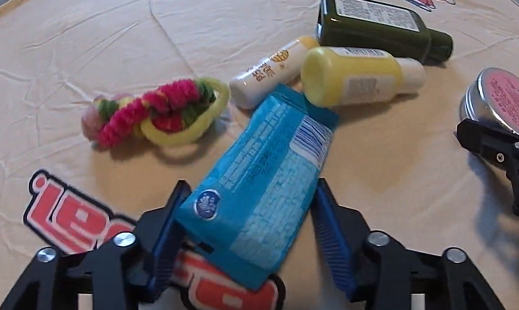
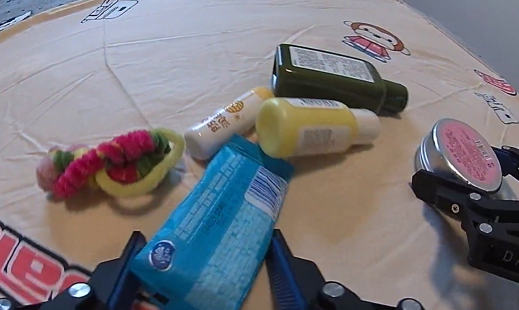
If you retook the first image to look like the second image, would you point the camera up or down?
up
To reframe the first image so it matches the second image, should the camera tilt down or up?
up
